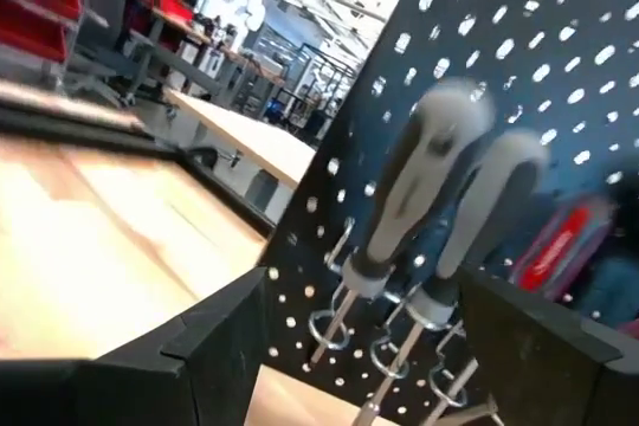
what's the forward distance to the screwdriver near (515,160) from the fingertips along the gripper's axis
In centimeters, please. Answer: 7.7 cm
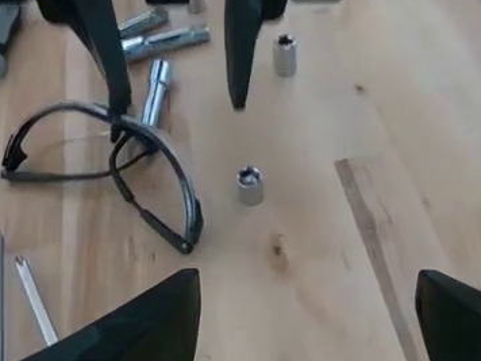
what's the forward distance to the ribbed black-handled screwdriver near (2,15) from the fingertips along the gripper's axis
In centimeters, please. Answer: 29.0 cm
